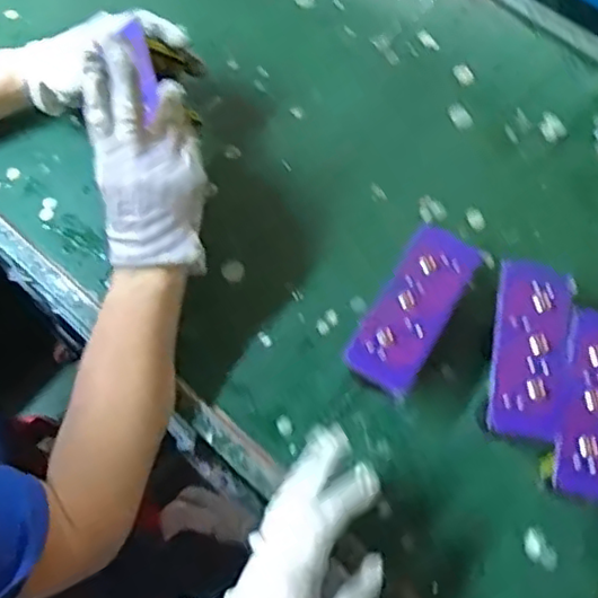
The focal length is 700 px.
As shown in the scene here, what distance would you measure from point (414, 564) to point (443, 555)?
0.023 m

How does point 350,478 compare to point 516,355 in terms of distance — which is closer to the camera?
point 350,478

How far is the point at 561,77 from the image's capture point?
2.248 ft

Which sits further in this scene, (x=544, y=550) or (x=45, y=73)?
(x=45, y=73)

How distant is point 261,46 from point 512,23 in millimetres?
258

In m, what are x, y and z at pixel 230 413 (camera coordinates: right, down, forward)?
(-0.057, 0.094, 0.582)

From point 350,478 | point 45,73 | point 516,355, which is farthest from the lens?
point 45,73

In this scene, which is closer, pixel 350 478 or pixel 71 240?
pixel 350 478

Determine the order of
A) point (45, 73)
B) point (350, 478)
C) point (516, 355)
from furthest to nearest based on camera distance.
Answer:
point (45, 73), point (516, 355), point (350, 478)

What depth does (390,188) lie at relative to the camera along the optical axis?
2.100ft

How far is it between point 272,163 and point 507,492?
0.355 metres

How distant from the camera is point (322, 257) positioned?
625 millimetres

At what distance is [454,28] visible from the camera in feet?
2.316

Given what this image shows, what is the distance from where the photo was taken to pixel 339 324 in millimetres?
599

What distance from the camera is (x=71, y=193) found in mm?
654

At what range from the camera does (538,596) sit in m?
0.530

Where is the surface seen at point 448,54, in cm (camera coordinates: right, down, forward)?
(15.1, -24.8, 69.6)

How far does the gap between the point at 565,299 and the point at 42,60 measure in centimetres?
49.7

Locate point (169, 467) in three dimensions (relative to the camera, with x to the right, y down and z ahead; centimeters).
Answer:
(-21.8, 28.2, 118.4)

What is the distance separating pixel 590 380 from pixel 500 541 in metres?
0.140

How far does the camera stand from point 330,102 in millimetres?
683

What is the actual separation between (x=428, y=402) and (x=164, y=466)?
2.346ft

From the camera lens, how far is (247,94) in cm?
68.0
